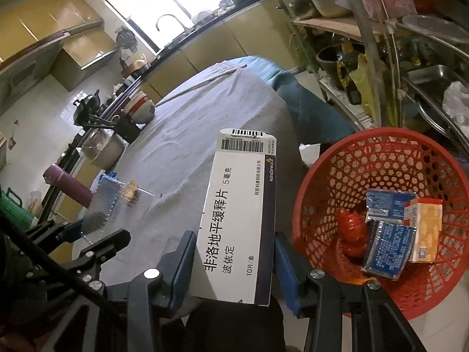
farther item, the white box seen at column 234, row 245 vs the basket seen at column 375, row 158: basket
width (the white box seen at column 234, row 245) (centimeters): 4.5
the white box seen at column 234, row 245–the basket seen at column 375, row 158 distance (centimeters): 26.0
